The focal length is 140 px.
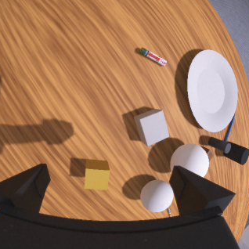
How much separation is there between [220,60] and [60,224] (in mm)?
328

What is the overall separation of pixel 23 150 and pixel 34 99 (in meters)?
0.083

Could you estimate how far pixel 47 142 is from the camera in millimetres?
189

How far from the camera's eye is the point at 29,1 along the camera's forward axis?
0.452 ft

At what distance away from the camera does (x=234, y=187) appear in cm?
33.2

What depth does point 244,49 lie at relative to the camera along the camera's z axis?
1027mm

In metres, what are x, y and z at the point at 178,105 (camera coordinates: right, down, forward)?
(0.092, -0.033, 0.228)

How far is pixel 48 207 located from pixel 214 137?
359mm

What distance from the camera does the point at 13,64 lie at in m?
0.155

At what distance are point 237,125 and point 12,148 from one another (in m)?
0.477

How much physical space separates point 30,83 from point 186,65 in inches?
9.96

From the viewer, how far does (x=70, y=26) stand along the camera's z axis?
0.549ft

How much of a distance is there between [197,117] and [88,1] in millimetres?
262

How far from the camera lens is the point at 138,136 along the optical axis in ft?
0.722

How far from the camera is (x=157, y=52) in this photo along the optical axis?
8.06 inches

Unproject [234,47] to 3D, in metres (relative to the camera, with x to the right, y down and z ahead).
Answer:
(0.278, -0.191, 0.245)

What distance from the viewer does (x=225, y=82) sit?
240 millimetres

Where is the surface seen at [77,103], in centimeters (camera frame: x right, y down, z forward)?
(-6.5, -3.1, 19.1)
